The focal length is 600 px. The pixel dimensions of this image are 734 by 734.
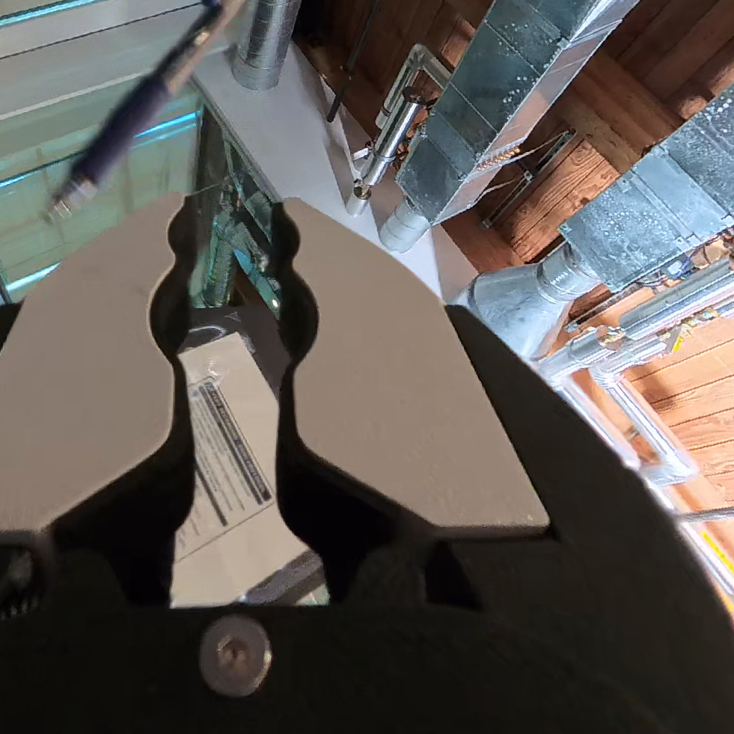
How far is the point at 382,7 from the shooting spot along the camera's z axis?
3307mm

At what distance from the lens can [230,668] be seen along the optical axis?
0.058 meters

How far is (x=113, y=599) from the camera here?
0.194 ft

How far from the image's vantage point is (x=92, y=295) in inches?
3.51

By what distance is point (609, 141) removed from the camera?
2.465 metres

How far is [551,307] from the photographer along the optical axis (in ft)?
9.162

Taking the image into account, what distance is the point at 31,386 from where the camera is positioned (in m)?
0.075

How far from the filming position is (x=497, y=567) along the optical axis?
0.231 feet

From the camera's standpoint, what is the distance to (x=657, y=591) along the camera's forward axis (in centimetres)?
7.2
